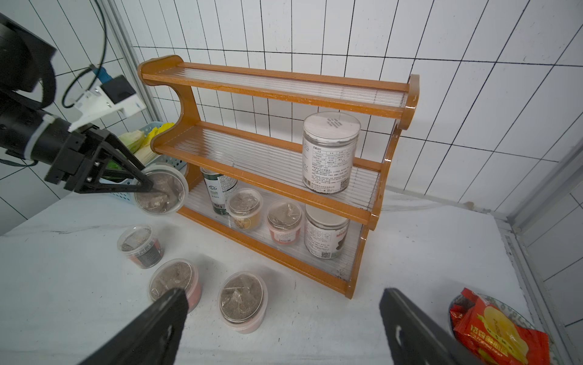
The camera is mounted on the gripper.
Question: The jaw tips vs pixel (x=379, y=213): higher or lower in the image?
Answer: lower

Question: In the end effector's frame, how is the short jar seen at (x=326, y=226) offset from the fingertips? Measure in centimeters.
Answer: right 7.2 cm; down 13.0 cm; forward 21.9 cm

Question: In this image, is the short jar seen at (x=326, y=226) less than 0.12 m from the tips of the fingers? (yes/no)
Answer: no

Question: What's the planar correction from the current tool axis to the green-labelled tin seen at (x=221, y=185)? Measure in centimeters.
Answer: left 13.7 cm; down 11.6 cm

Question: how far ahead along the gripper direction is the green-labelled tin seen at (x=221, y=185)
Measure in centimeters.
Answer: 33.0 cm

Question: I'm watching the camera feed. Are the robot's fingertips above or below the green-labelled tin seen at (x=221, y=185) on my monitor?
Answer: below

